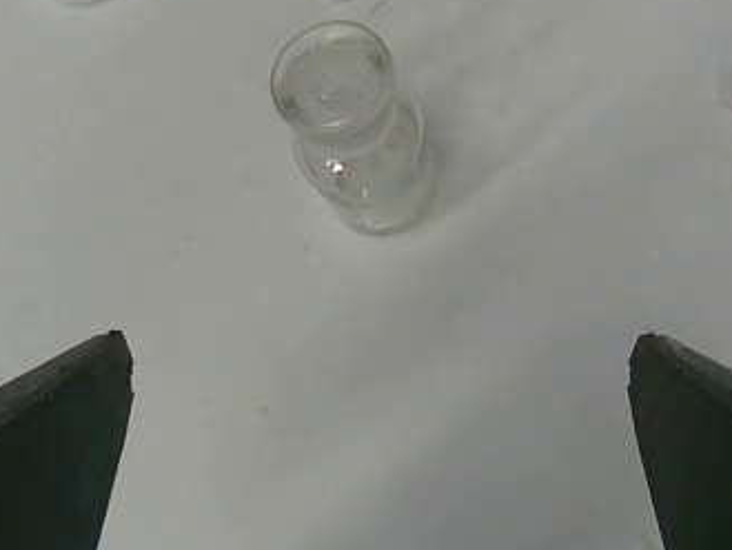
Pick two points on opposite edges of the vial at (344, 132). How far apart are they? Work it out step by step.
Real size ≈ 4.1 cm
Endpoints: (295, 152), (413, 106)
Apparent size = √((413 − 295)² + (152 − 106)²) = 127 px
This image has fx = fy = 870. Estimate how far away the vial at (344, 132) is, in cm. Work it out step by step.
Depth = focal length × real size / apparent size = 870 × 4.1 / 127 = 28.1 cm
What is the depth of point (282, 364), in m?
0.332
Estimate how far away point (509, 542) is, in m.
0.298
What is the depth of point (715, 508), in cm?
11.1
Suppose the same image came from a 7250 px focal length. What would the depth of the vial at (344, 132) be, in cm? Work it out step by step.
Depth = focal length × real size / apparent size = 7250 × 4.1 / 127 = 234.1 cm
